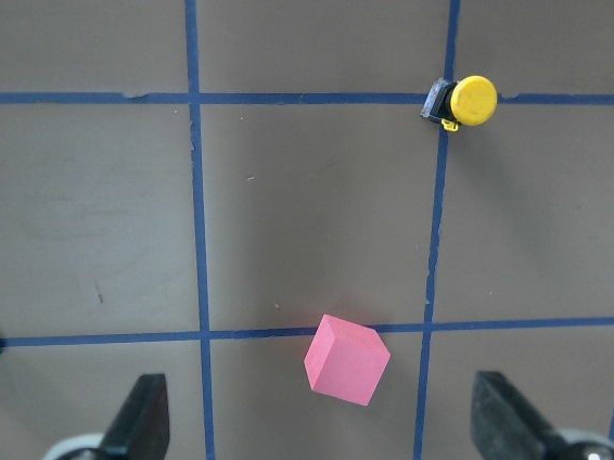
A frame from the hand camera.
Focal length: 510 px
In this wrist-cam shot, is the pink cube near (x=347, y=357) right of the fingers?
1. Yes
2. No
1
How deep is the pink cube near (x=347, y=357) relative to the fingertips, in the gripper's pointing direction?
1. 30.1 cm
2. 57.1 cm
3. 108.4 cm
1
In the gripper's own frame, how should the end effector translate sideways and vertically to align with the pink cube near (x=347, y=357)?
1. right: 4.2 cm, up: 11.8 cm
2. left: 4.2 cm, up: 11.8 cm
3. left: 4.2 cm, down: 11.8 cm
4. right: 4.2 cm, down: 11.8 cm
4
